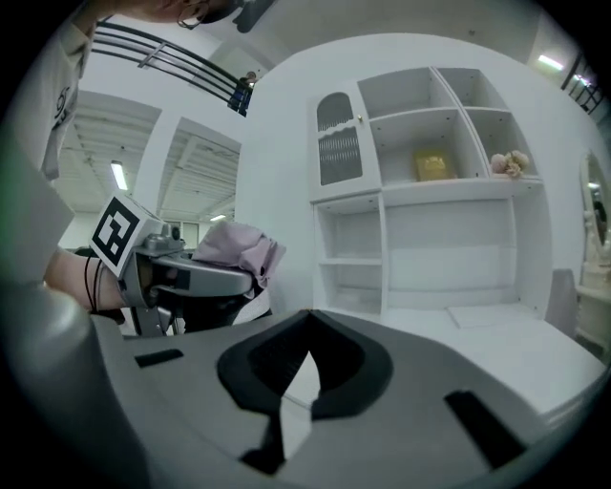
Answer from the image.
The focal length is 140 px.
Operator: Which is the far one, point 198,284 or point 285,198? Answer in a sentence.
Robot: Point 285,198 lies farther out.
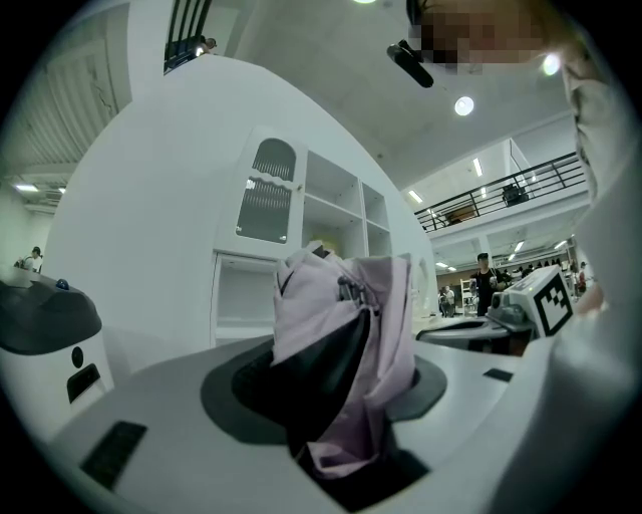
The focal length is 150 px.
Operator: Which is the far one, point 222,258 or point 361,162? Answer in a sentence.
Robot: Point 361,162 lies farther out.
